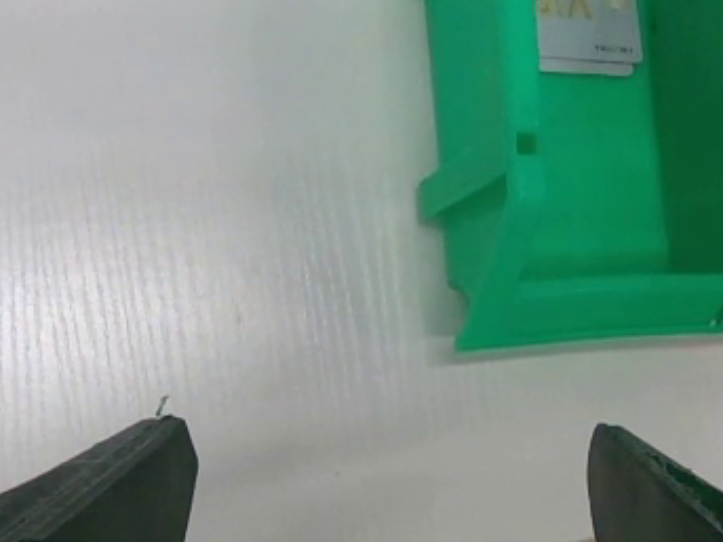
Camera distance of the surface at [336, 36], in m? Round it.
Close to 0.31 metres.
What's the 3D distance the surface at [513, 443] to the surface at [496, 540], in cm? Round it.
Just about 4 centimetres.
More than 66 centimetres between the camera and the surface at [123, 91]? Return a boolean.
false
